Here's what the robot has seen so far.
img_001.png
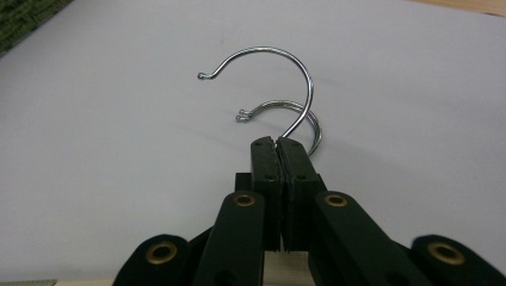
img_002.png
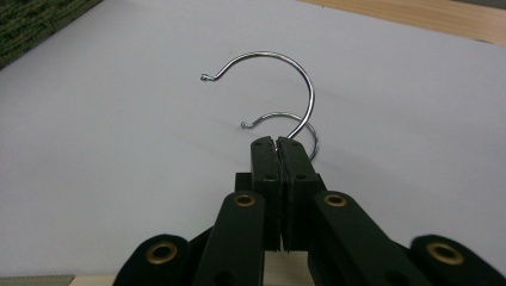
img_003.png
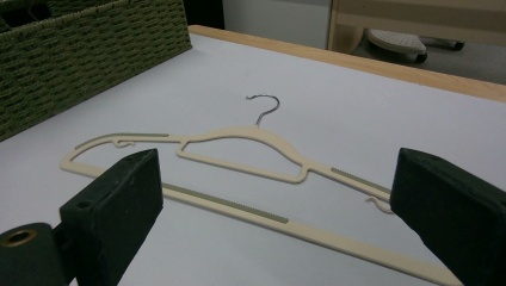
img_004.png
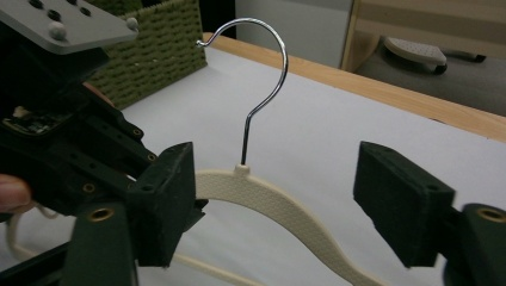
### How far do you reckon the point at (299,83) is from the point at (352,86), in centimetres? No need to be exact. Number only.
10

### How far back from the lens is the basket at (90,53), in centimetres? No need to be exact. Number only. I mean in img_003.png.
40

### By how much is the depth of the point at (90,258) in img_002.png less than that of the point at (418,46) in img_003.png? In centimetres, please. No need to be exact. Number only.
146

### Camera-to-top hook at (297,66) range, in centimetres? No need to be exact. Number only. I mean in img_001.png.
19

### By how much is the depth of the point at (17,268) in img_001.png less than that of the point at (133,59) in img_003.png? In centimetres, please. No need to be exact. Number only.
32

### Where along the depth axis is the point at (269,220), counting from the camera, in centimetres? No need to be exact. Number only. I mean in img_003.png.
23

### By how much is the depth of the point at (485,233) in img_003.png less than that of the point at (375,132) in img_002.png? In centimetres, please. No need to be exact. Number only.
11

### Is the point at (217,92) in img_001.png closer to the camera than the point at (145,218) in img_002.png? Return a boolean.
False

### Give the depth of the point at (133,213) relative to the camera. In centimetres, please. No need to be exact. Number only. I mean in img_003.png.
8

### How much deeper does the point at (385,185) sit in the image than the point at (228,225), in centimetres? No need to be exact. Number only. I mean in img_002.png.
9

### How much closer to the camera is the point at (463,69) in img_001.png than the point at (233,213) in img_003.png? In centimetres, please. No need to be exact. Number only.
7

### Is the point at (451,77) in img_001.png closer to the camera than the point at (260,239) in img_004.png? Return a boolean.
True

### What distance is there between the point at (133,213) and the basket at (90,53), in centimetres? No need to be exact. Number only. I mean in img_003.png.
42

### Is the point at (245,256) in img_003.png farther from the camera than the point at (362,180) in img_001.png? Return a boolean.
True

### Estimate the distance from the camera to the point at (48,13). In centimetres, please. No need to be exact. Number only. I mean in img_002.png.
24

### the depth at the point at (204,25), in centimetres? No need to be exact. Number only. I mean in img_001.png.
22

